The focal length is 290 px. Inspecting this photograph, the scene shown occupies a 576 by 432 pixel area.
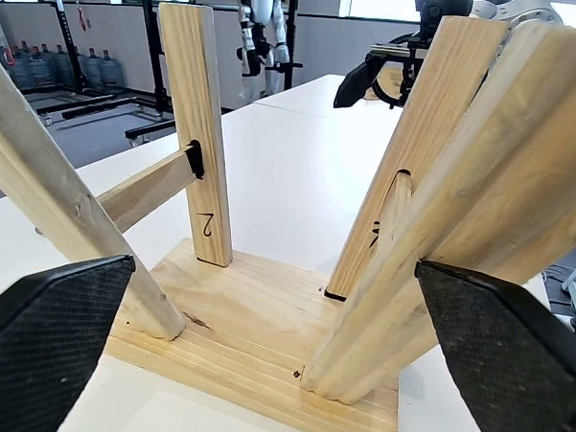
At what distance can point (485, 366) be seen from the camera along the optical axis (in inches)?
2.48

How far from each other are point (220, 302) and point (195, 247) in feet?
0.220

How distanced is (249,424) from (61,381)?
16.5 cm

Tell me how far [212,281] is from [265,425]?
13.4cm

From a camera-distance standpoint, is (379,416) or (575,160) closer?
(575,160)

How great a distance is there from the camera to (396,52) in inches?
11.00

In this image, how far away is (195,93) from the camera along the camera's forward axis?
0.682 feet

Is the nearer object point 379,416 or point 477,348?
point 477,348

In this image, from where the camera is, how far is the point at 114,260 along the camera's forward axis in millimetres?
88

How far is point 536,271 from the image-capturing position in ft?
0.279

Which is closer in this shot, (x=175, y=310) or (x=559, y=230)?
(x=559, y=230)

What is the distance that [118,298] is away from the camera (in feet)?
0.289

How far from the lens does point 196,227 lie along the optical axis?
10.86 inches

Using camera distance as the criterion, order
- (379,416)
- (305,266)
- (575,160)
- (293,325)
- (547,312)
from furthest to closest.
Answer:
(305,266) → (293,325) → (379,416) → (575,160) → (547,312)

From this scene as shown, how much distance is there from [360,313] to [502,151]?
0.241ft

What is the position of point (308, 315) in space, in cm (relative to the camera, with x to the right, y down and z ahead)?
(1.8, 8.9, 25.1)

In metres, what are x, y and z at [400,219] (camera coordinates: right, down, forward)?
(0.036, 0.001, 0.094)

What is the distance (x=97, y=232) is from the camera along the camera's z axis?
124 millimetres

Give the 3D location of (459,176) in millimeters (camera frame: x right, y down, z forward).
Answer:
(47, -11, 83)

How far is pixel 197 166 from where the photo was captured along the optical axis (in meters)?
0.228

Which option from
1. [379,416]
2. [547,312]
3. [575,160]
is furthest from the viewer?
[379,416]

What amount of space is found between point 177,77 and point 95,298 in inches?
6.84

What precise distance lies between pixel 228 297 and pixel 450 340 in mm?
216
